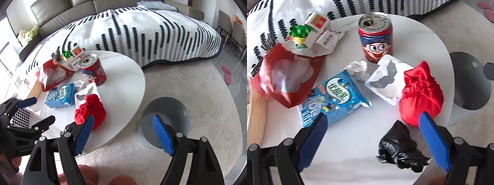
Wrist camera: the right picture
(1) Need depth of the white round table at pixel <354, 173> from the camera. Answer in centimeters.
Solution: 19.1 centimeters
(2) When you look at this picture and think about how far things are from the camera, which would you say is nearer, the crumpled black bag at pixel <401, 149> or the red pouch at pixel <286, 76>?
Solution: the crumpled black bag
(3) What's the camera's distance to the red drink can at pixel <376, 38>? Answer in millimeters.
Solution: 220 millimeters
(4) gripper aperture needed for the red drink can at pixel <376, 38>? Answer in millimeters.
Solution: 59 millimeters
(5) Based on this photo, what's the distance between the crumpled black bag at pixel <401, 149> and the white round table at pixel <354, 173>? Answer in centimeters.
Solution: 10.0 centimeters
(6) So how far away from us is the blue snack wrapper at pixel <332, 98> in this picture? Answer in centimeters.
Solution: 21.8 centimeters
